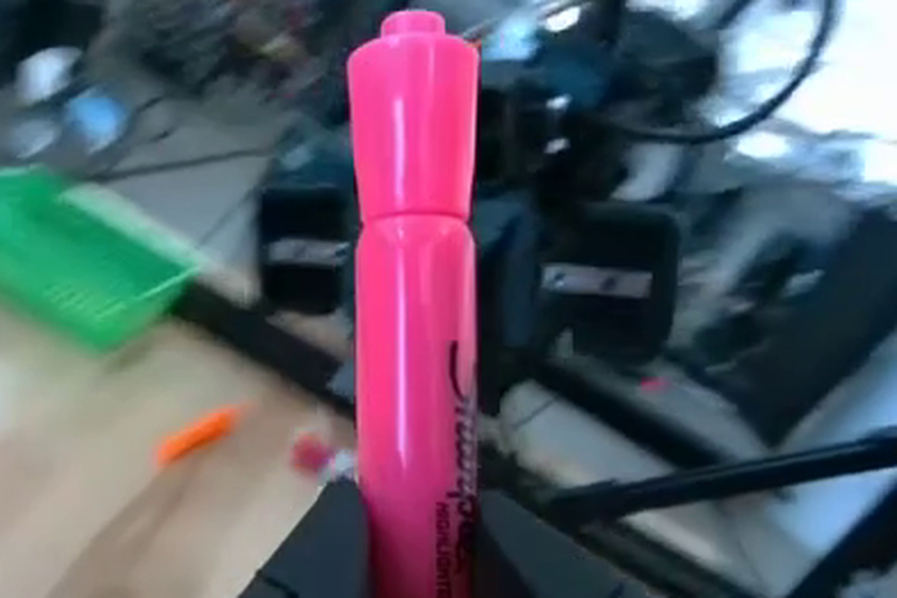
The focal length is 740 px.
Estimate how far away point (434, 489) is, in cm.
9.1
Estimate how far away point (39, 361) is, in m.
0.45
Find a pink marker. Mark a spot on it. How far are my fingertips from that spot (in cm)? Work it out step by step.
Where the fingertips would meet: at (428, 521), depth ≈ 11.0 cm
Pink marker: at (409, 386), depth ≈ 9.2 cm
Forward = object depth − fingertip depth = 9.2 − 11.0 = -1.8 cm
Right of the fingertips ≈ -0.4 cm
Down from the fingertips ≈ -2.0 cm
Total distance = √(forward² + right² + down²) = √((-1.8)² + (-0.4)² + (-2.0)²) = 2.7 cm
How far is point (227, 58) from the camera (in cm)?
494.0
